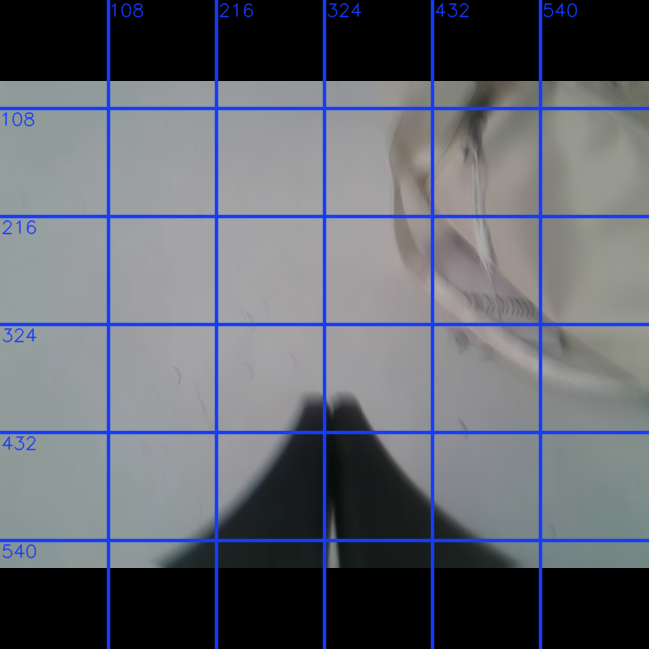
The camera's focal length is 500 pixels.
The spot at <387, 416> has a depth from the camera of 10.7 inches.
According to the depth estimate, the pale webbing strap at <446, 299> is 12.1 inches from the camera.
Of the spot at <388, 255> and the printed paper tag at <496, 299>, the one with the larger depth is the spot at <388, 255>.
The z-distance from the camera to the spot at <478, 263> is 13.1 inches.
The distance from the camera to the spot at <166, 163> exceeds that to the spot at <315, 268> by 4.6 inches.
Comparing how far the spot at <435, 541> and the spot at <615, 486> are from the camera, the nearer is the spot at <435, 541>.
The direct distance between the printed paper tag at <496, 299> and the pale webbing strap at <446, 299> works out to 1.2 inches.
